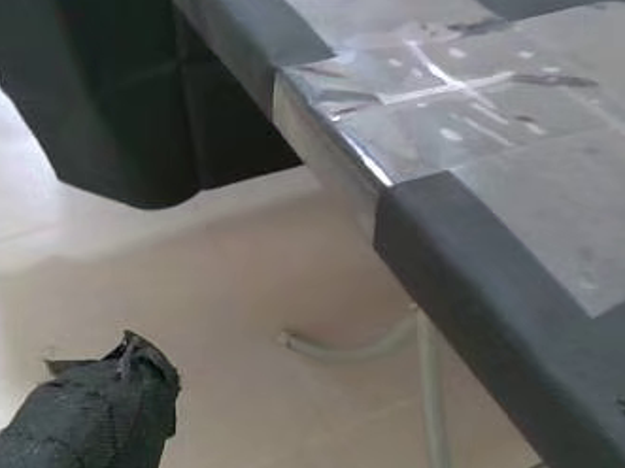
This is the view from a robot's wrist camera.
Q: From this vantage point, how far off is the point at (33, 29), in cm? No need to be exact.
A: 88
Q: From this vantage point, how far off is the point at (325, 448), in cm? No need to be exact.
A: 93
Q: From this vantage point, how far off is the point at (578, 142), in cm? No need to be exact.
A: 21
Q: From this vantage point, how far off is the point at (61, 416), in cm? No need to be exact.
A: 8
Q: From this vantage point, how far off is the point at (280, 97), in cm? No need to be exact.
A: 24
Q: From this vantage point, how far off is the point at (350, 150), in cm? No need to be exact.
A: 21
